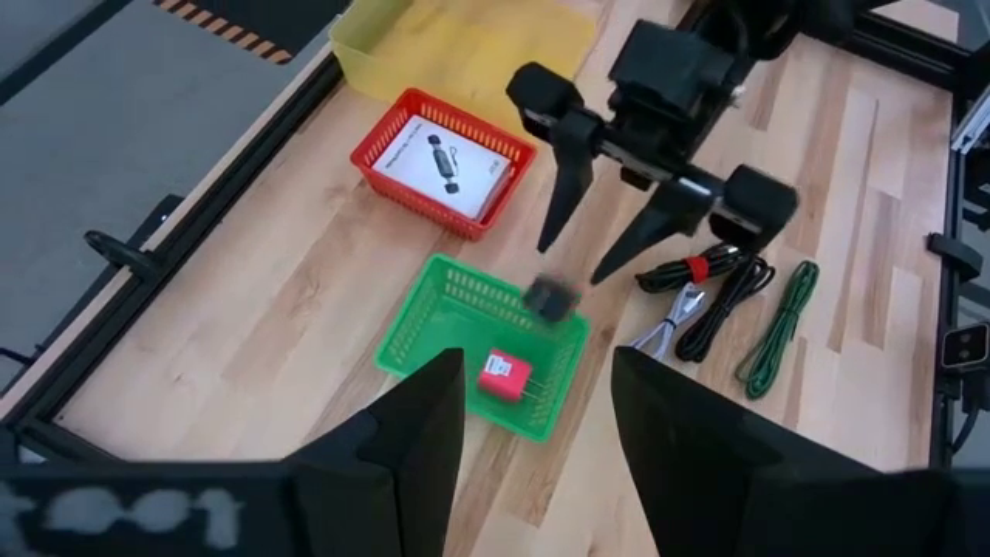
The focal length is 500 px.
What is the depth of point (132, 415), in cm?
41.3
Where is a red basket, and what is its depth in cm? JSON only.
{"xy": [413, 105], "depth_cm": 52.7}
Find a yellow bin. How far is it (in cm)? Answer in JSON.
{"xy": [449, 47], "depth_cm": 62.8}
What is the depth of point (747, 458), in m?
0.061
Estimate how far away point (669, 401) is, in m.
0.079
